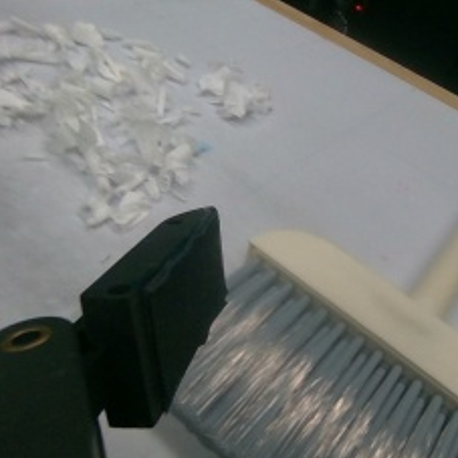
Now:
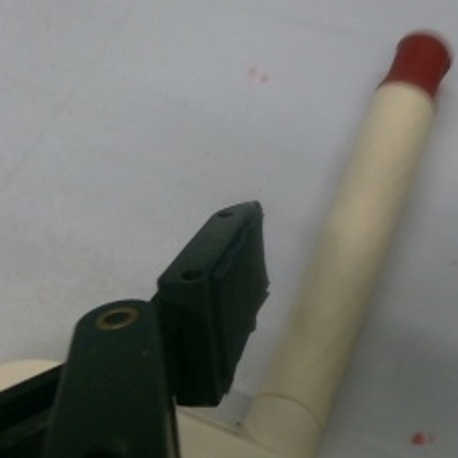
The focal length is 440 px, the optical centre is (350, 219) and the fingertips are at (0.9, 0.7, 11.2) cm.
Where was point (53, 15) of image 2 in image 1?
[303, 123]
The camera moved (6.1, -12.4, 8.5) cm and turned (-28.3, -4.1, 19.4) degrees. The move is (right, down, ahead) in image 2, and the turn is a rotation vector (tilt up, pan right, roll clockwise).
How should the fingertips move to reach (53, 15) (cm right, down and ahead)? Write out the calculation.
In image 1: (303, 123)
Lens distortion: small
With the camera's turn undone = (303, 123) rotated by (28.3, 4.1, -19.4) degrees = (246, -126)
Parallax in x = 246 - 53 = 193 px
Pixels from centre = 246 - 350 = -104 px
Depth = (focal length * move right - pixels from centre * move ahead) / parallax = (440 * 6.1 - (-104) * 8.5) / 193 = (2684 - (-884)) / 193 = 3568 / 193 = 18.5 cm
Right of the camera: about -12.7 cm
Down from the camera: about -8.7 cm
From the fingertips = (right, down, depth) - fingertips = (-12.7, -8.7, 18.5) - (0.9, 0.7, 11.2) = (-13.6, -9.4, 7.3) cm
Is that point where the fingertips would close? no
